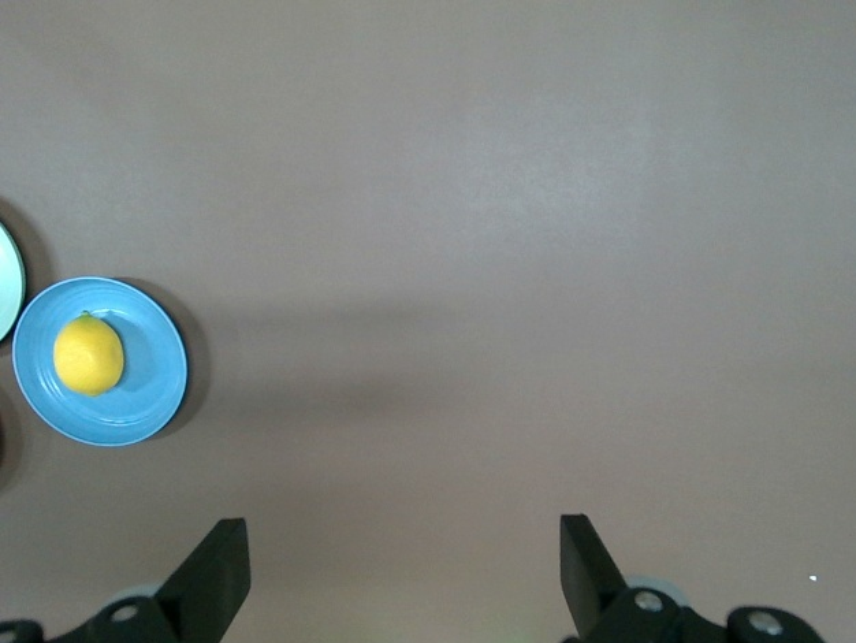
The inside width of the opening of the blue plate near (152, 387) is 18.3 centimetres.
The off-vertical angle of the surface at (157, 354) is 82 deg.
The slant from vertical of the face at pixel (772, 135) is 90 deg.
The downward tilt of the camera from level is 81 deg.
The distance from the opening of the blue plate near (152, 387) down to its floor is 1.5 centimetres.
